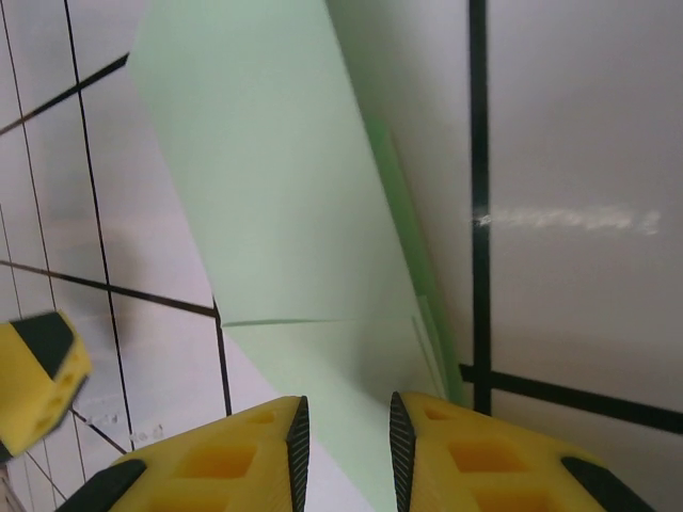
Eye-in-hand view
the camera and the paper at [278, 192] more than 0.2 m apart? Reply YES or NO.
NO
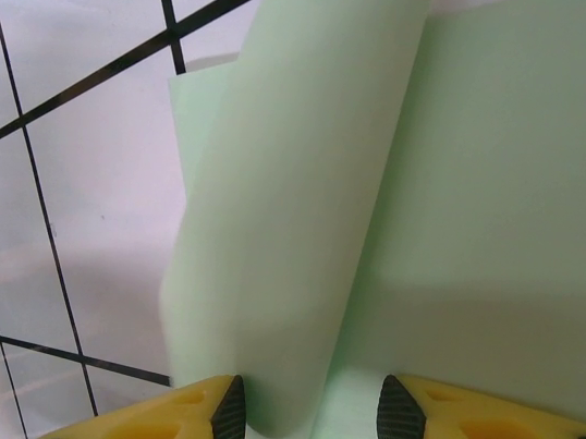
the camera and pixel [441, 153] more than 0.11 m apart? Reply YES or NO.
NO
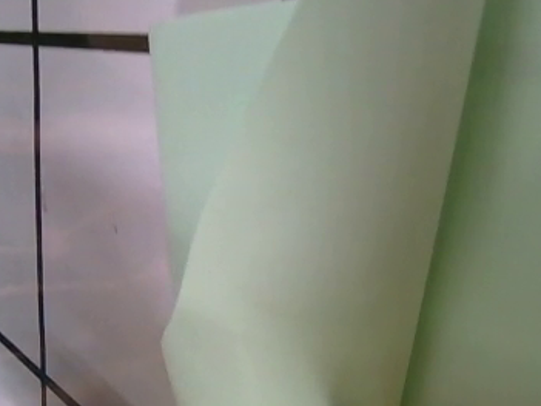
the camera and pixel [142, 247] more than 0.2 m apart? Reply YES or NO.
NO
